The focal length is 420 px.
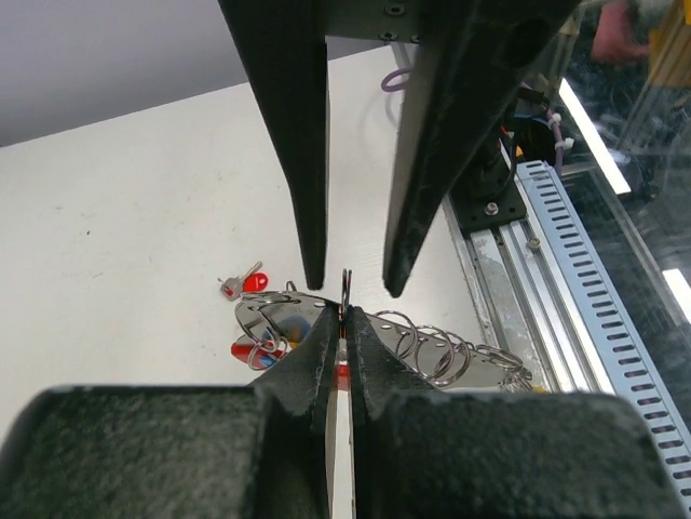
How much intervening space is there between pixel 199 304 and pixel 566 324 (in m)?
0.366

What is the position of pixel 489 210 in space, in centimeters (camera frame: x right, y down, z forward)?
(14.8, -5.5, 43.7)

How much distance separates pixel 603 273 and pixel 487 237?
0.111m

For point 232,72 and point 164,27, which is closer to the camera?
point 164,27

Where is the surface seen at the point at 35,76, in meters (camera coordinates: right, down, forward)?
(-0.480, -0.289, 0.646)

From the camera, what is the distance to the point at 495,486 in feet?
0.097

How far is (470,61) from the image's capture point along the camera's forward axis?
8.0 cm

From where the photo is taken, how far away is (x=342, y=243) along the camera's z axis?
46.2cm

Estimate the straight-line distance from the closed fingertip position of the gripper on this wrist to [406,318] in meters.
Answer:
0.255

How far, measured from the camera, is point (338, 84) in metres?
0.592

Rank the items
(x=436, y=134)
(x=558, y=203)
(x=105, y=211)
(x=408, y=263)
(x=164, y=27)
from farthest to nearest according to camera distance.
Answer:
(x=164, y=27), (x=105, y=211), (x=558, y=203), (x=408, y=263), (x=436, y=134)

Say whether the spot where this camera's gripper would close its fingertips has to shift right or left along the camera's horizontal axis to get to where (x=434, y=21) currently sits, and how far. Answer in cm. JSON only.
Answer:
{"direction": "right", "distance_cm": 1.8}

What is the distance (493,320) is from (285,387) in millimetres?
352

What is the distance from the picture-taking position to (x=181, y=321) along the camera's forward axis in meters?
0.452

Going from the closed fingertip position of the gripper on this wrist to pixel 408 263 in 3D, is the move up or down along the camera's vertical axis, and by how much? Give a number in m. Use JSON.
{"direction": "up", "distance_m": 0.018}

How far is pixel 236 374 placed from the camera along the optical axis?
41.1cm

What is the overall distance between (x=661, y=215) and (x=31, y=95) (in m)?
0.881

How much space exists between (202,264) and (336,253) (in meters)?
0.157

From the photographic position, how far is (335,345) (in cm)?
10.6

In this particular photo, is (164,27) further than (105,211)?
Yes

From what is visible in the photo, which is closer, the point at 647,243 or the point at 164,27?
the point at 647,243

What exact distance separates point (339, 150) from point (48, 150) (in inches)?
18.44

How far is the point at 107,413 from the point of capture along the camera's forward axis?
33mm

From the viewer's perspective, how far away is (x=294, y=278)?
0.452m

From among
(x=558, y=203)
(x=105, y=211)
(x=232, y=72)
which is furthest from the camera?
(x=232, y=72)

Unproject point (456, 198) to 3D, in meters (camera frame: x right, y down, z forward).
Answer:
(0.119, -0.071, 0.458)

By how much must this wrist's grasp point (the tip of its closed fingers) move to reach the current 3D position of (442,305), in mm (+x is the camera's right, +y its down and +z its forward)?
(92, 22, 257)
